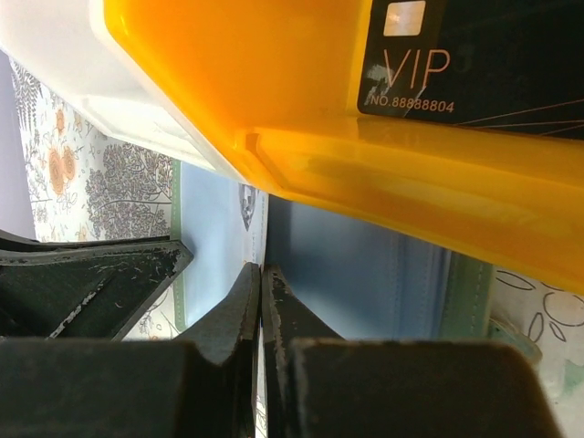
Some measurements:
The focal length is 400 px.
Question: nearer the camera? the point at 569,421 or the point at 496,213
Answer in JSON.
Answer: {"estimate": "point at 496,213"}

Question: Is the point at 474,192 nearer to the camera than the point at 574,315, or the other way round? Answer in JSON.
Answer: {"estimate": "point at 474,192"}

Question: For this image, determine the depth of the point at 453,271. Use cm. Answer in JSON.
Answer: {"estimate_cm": 11.7}

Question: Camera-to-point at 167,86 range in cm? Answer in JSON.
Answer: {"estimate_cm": 9.2}

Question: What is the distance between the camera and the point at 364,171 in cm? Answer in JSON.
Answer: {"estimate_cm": 8.8}

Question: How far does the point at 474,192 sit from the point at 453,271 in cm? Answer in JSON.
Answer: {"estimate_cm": 5.0}

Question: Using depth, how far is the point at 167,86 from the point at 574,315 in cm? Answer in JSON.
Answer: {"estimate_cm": 11.4}

